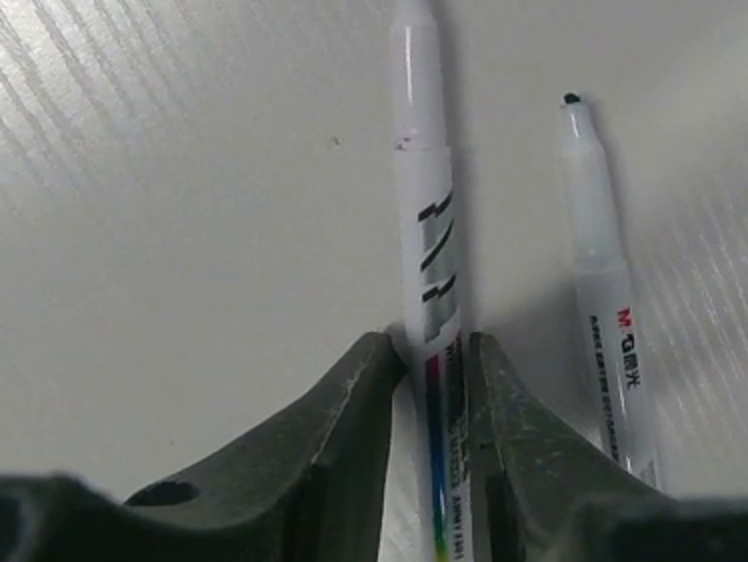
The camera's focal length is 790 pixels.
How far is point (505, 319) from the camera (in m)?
0.146
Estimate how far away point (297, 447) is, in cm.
8.9
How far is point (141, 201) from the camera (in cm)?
14.3
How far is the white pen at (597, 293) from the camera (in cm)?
14.1
